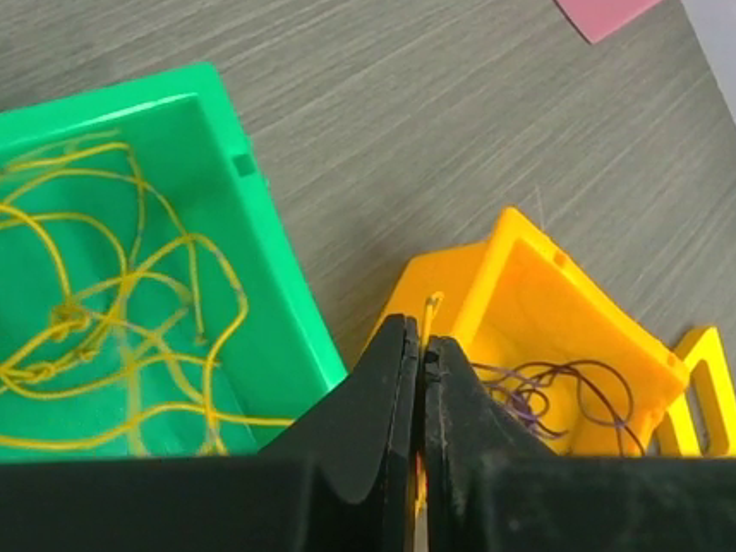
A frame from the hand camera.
Question: The spot at pixel [445, 258] from the spot at pixel [146, 352], distance?
[A] 13.2 centimeters [B] 37.4 centimeters [C] 62.8 centimeters [D] 22.2 centimeters
Answer: [A]

Question: The spot at pixel [479, 422] from the spot at pixel [26, 412], distance?
[A] 22.4 centimeters [B] 12.6 centimeters [C] 7.1 centimeters [D] 4.0 centimeters
Answer: [A]

Question: The spot at pixel [2, 366] from the spot at pixel [146, 360], distance?
[A] 4.9 centimeters [B] 2.5 centimeters
Answer: [A]

